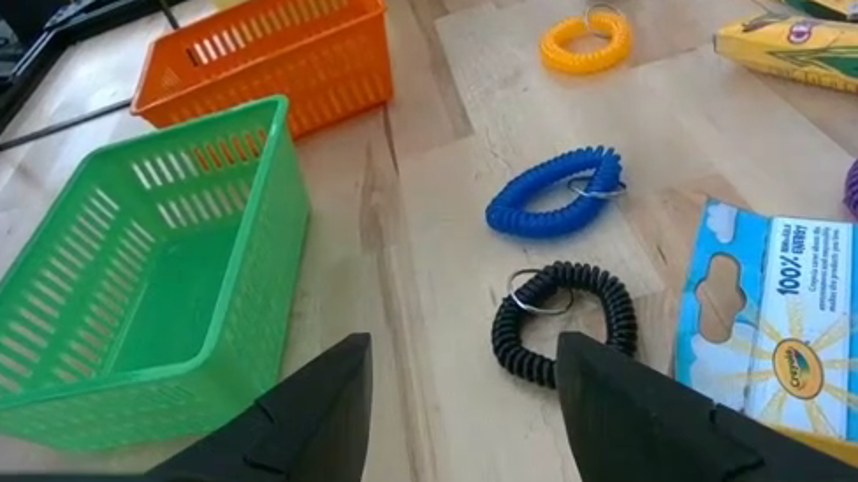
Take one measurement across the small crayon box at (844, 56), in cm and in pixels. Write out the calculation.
Real span ≈ 2.6 cm
Endpoints: (840, 89), (850, 23)
Span in the image = √((850 − 840)² + (89 − 23)²) = 67 px
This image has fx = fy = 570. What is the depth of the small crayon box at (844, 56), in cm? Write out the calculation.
Distance from the camera = focal length × real span / span in the image = 570 × 2.6 / 67 = 22.1 cm
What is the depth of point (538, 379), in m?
0.186
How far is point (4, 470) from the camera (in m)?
0.235
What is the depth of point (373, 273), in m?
0.251
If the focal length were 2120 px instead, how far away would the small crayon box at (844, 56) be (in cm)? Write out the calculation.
Distance from the camera = focal length × real span / span in the image = 2120 × 2.6 / 67 = 82.3 cm
